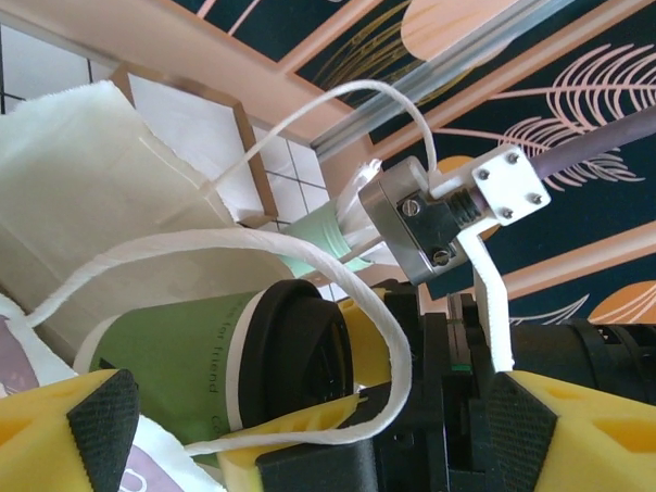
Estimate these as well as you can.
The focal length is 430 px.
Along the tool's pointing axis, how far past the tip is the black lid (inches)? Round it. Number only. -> 2
